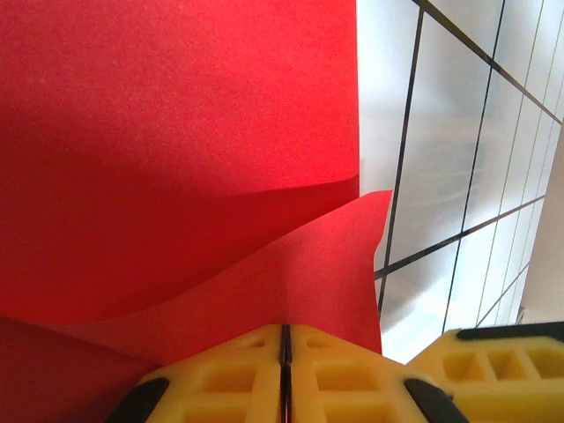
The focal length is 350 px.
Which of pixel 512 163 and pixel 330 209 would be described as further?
pixel 512 163

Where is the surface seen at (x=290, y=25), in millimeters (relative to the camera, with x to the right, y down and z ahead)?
(2, -43, 78)

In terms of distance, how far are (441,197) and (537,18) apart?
0.19 metres

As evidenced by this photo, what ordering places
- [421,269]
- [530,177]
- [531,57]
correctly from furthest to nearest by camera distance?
[530,177]
[531,57]
[421,269]

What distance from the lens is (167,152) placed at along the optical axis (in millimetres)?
63

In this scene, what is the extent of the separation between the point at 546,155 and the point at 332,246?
1.517 ft

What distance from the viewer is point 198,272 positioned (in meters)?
0.07

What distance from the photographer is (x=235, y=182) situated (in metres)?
0.07

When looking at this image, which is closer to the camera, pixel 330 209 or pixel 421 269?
pixel 330 209

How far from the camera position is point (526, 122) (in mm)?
298

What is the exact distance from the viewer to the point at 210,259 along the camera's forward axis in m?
0.07

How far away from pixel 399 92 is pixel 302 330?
8.8 centimetres

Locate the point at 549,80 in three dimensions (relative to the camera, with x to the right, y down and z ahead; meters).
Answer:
(0.263, -0.130, 0.338)

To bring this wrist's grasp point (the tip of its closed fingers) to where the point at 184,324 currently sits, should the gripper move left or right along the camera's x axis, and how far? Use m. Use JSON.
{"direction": "left", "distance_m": 0.021}

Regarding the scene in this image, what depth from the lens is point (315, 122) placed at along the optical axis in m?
0.09

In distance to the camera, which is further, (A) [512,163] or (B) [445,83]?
(A) [512,163]

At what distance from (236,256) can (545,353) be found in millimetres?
95

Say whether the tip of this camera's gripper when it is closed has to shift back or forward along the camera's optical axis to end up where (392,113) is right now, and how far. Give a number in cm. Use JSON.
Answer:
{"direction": "forward", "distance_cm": 2.8}

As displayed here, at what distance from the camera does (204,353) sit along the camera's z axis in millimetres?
74

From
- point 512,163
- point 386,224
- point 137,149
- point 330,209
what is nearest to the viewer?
point 137,149

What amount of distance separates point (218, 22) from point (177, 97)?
0.02 meters

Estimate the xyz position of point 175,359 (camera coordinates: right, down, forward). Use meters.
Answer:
(-0.021, 0.029, 0.069)

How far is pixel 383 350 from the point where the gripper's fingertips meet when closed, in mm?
84

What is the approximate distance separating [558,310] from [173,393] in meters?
0.70

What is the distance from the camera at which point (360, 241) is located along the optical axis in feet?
0.38

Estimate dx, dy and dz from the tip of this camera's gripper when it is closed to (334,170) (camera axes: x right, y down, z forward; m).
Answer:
(0.014, -0.047, 0.007)

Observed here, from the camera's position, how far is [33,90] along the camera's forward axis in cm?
4.7
